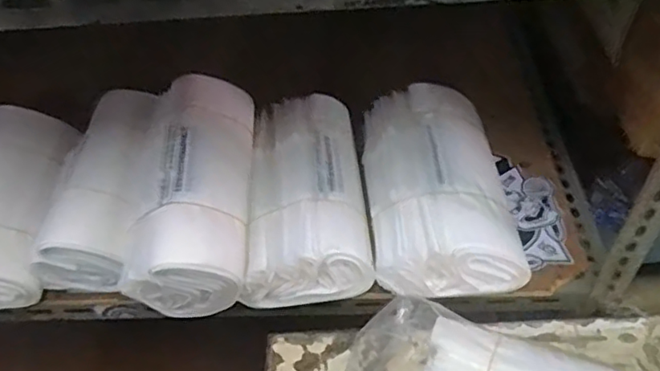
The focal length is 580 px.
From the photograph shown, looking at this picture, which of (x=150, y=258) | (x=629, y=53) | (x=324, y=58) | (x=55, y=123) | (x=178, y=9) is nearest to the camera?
(x=178, y=9)

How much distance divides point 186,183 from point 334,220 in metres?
0.16

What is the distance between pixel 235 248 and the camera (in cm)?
59.7

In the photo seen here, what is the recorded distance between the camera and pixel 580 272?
0.65 meters

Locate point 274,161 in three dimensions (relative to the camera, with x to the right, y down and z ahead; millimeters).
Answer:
(-66, -29, 683)

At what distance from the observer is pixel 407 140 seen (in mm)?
667

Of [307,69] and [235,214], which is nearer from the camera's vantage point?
[235,214]

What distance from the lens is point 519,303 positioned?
2.188 ft

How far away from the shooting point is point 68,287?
662 mm

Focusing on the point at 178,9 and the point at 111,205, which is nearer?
the point at 178,9

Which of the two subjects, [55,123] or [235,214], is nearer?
[235,214]

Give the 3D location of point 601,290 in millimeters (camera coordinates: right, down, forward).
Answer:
(299, 115, 638)

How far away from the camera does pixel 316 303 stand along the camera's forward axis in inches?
25.46

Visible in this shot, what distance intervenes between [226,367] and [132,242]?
0.44 m

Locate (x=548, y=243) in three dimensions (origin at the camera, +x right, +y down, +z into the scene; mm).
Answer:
(255, 68, 678)

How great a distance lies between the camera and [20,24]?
0.41 m

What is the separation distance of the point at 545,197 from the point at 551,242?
0.233 feet

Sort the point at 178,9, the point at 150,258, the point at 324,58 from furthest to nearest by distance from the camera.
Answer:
the point at 324,58, the point at 150,258, the point at 178,9

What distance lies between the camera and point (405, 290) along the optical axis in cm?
63.1

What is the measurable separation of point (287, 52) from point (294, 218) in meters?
0.38

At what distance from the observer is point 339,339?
0.66m

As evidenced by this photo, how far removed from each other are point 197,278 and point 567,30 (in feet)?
2.04

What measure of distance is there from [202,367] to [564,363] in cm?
64.1
